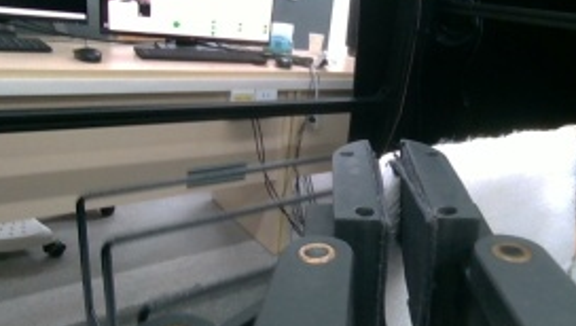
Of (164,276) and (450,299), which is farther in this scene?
(164,276)

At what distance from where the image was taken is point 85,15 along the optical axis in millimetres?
1526

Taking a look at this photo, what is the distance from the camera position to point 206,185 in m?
1.569

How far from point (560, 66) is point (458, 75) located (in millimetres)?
322

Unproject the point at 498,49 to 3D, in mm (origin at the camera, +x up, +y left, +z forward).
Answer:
(335, -623, 1292)

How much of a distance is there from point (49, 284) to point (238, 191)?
2.375 feet

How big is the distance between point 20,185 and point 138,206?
0.806m

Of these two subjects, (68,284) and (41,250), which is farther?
(41,250)

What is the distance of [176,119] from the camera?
107.4 cm

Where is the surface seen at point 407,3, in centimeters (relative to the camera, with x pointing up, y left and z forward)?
(47.9, -35.9, 133.3)

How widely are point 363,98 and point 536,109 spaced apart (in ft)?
1.639

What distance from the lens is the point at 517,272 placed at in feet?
0.192

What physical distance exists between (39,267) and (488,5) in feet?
5.411

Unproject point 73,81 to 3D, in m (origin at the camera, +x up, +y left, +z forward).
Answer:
(0.205, 0.533, 1.199)

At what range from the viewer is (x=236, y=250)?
181.9cm

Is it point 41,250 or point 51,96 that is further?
point 41,250

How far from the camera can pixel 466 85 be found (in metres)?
1.409

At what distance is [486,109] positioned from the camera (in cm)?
136.6

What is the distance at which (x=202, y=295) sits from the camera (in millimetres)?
1571

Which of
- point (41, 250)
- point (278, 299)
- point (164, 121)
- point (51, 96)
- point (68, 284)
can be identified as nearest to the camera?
point (278, 299)

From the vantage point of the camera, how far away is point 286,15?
4.598m

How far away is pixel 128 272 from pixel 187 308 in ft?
0.910

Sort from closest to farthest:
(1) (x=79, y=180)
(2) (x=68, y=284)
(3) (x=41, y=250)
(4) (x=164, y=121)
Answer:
1. (4) (x=164, y=121)
2. (1) (x=79, y=180)
3. (2) (x=68, y=284)
4. (3) (x=41, y=250)
